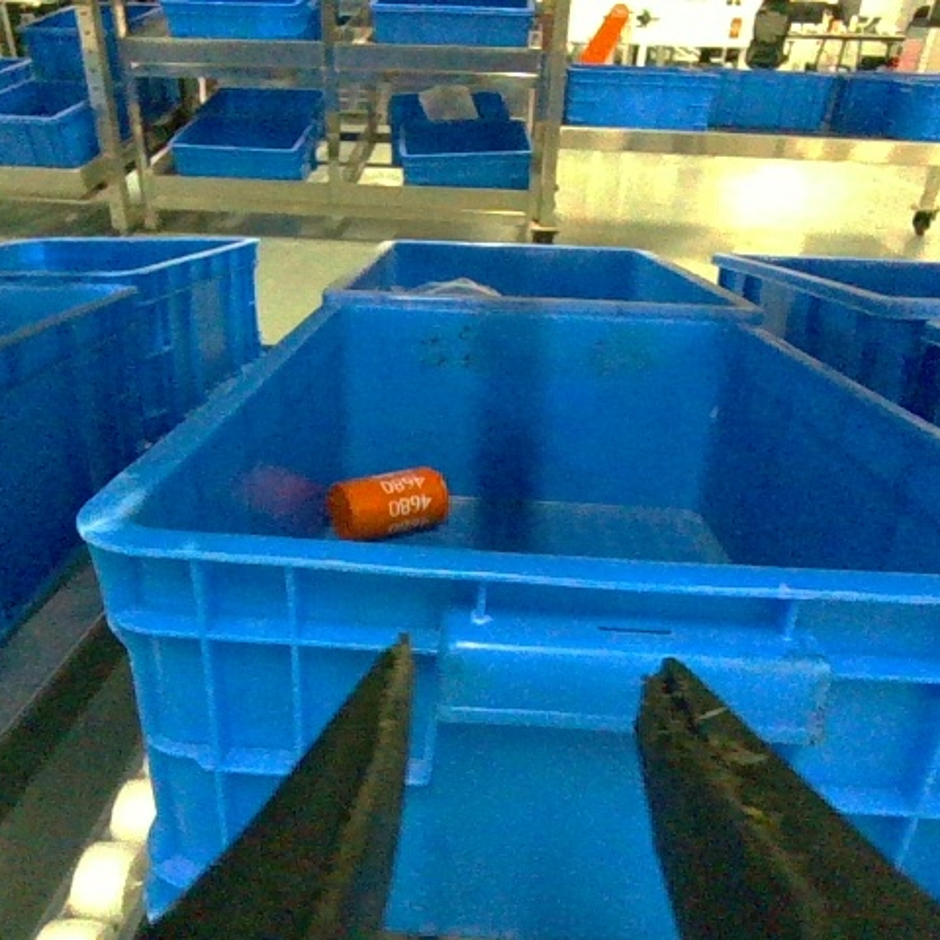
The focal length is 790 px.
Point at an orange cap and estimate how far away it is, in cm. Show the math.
Pixel: (388, 502)
Edge pixels: (329, 516), (446, 493)
Span in pixels = √((446 − 329)² + (516 − 493)²) = 119 px
Actual span ≈ 8.8 cm
Depth = focal length × actual span ÷ span in pixels = 790 × 8.8 ÷ 119 = 58.4 cm
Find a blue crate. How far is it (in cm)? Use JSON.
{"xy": [574, 590], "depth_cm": 20.7}
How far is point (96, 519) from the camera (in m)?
0.23
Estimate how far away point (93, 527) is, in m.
0.22
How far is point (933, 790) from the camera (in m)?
0.23
